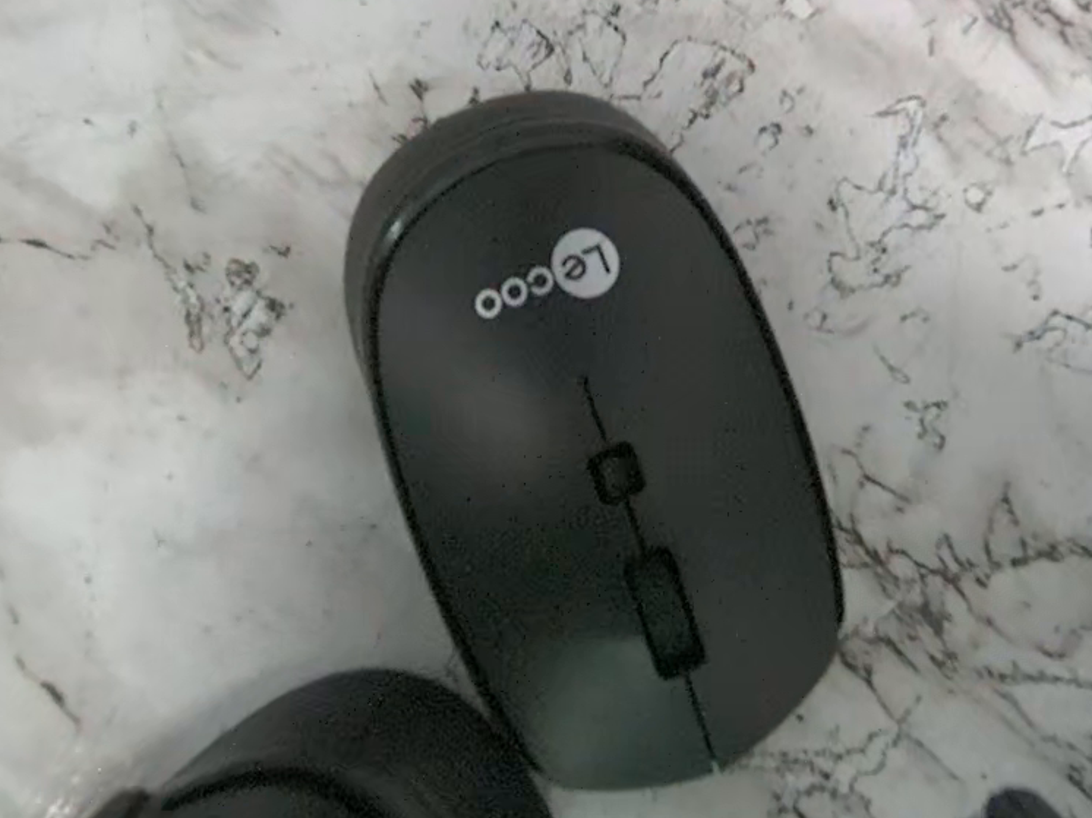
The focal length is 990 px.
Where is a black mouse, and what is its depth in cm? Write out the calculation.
Location: (564, 338)
Edges: (404, 508), (784, 366)
Size in the image = sqrt((784 - 404)**2 + (508 - 366)**2) = 406 px
True size ~ 5.8 cm
Distance = focal length * true size / size in the image = 990 * 5.8 / 406 = 14.1 cm
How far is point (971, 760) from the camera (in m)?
0.157
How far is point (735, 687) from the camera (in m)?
0.141
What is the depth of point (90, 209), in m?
0.169
